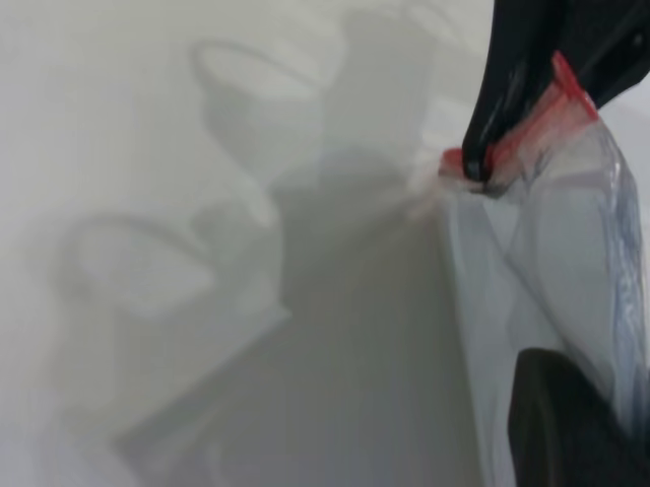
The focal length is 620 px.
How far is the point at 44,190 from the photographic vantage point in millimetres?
247

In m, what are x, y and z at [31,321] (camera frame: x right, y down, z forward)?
(-0.105, 0.025, 0.220)

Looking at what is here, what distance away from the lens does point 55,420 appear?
0.679 ft

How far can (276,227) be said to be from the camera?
0.293m

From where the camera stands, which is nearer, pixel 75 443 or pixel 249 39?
pixel 75 443

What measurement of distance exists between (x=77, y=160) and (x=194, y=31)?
4.53 inches

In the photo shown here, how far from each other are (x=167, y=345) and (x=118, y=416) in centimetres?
3.2

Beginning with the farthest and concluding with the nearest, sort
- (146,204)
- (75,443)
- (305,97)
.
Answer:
(305,97) > (146,204) > (75,443)

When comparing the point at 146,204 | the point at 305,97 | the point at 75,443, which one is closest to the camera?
the point at 75,443

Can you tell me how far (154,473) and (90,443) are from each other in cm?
2.3

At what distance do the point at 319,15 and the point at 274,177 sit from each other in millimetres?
147

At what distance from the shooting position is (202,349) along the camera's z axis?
243mm

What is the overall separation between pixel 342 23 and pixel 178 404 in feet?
0.915

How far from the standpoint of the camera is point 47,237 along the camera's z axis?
0.238 metres

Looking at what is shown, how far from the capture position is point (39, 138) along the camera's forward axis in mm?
258

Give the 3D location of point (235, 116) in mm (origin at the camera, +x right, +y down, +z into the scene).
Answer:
(-49, -69, 319)

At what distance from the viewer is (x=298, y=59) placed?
367mm

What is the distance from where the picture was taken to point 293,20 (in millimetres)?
384

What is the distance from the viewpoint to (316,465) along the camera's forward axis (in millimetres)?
239

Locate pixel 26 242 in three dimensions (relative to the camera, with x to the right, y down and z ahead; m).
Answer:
(-0.113, -0.003, 0.233)

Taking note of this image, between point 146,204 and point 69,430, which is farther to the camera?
point 146,204

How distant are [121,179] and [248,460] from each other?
12.9 centimetres

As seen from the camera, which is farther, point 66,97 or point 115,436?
point 66,97
